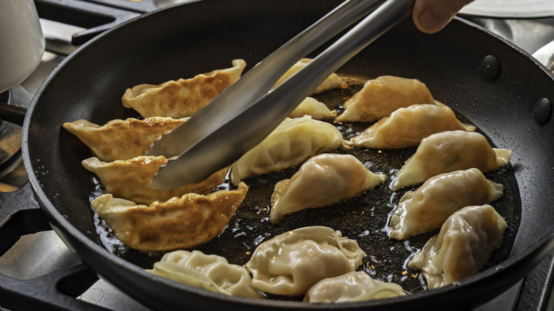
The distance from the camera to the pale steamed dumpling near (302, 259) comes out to 16.5 inches.
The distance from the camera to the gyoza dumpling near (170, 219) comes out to 17.1 inches.
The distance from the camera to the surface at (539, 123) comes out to 19.8 inches.
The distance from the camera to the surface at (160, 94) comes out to 20.2 inches.
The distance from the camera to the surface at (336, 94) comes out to 21.4 inches.
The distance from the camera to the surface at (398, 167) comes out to 19.3 inches.
